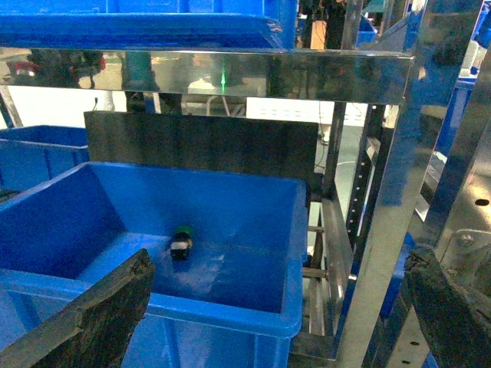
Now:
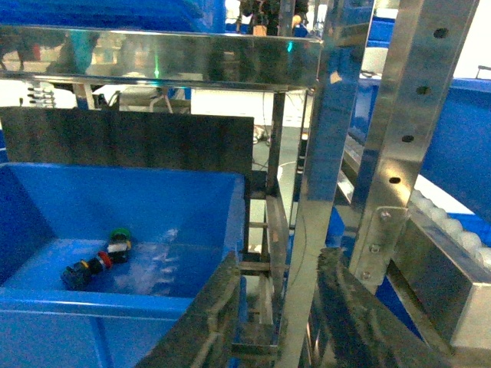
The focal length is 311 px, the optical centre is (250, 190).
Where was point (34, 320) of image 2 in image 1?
hidden
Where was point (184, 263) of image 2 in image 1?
[243, 266]
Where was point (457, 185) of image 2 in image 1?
out of view
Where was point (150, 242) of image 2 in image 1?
[211, 242]
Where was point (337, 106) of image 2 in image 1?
[423, 125]
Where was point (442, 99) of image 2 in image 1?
out of view
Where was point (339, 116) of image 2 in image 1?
[425, 136]
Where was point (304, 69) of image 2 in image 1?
[389, 86]
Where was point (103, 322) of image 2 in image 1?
[176, 324]
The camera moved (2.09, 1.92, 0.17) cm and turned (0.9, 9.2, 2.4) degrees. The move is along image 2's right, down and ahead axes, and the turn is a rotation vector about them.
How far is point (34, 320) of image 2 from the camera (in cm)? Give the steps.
In image 1: hidden, so can't triangulate
Estimated depth ≈ 29.2 cm
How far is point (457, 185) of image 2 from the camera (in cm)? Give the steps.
In image 1: out of view, so can't triangulate
Estimated depth ≈ 47.4 cm
